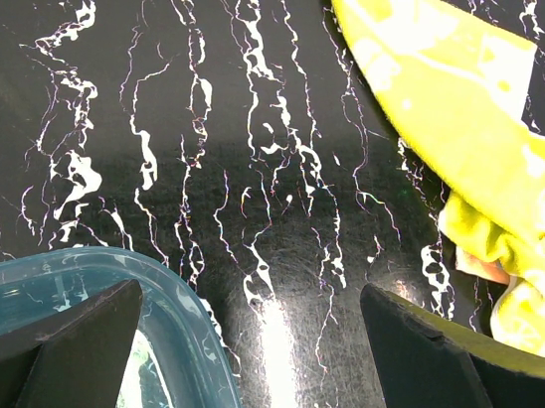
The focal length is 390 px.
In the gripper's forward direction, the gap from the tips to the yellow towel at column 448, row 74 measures 27.7 centimeters.
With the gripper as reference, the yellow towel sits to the right.
